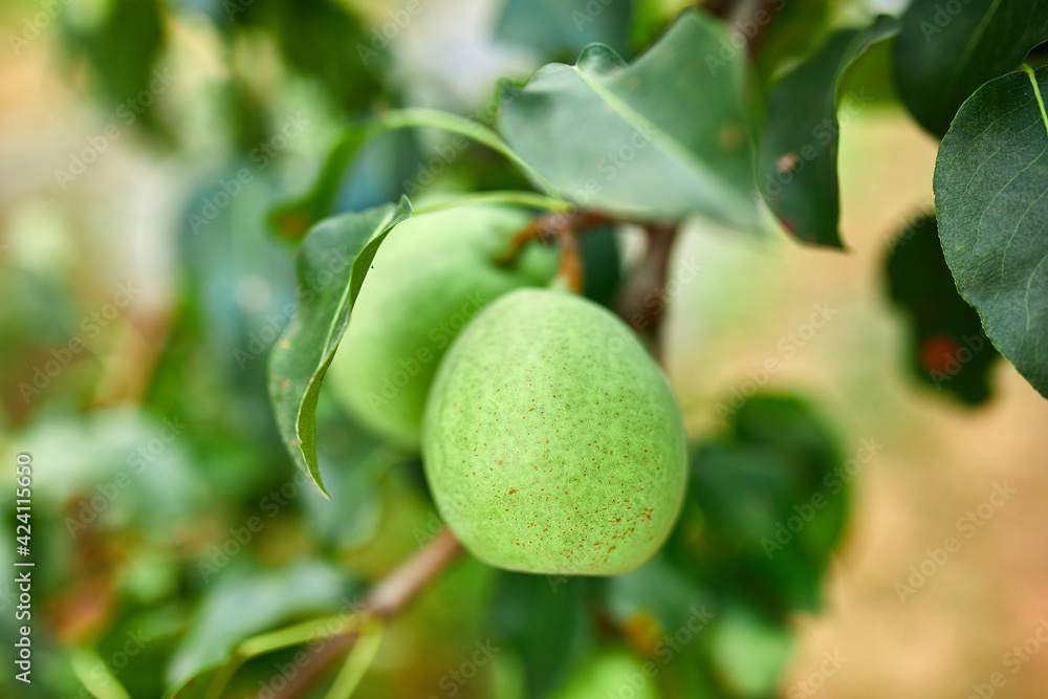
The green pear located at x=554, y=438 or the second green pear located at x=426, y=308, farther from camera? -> the second green pear
